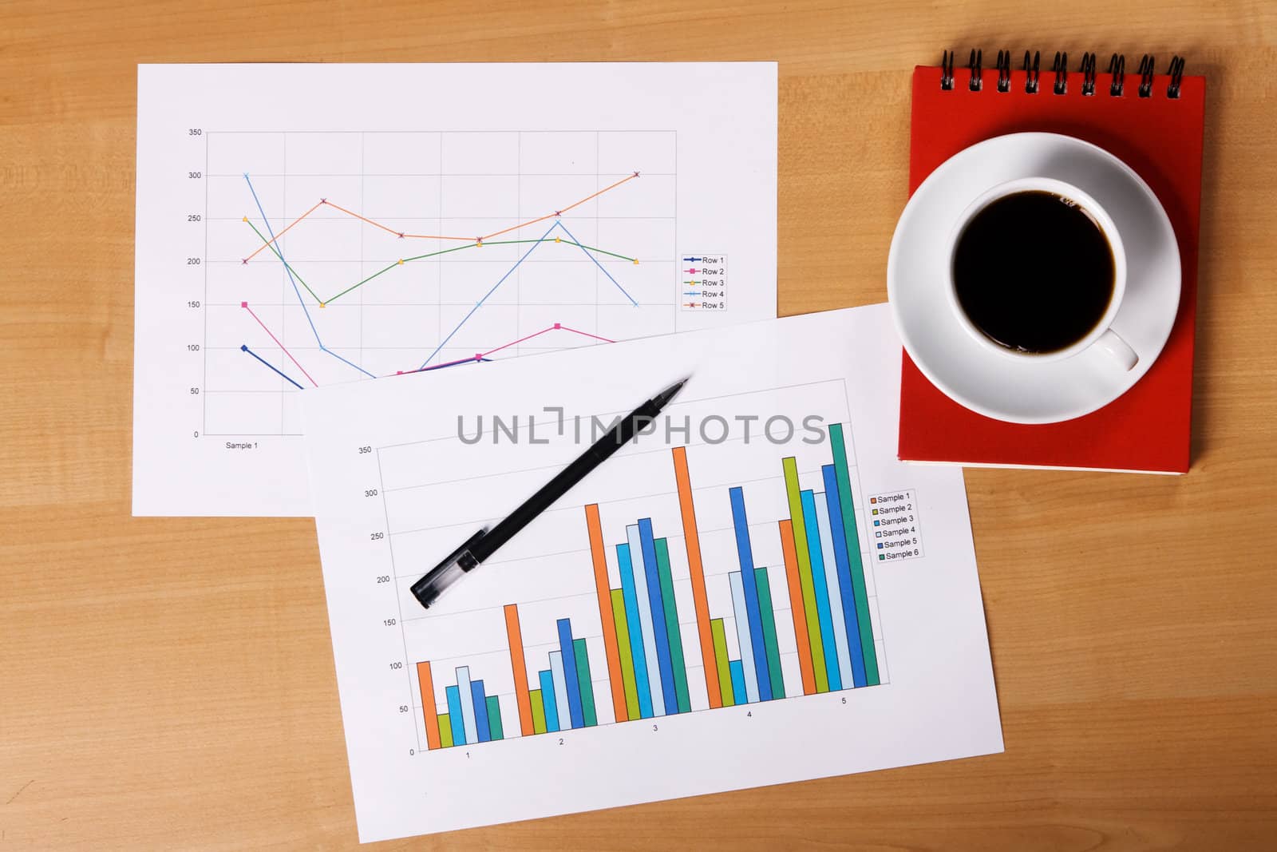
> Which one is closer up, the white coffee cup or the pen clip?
white coffee cup
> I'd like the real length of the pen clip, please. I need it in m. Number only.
0.046
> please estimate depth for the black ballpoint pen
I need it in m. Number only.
0.464
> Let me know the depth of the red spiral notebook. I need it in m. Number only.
0.446
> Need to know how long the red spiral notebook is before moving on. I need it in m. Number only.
0.185
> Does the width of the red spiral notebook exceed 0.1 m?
Yes.
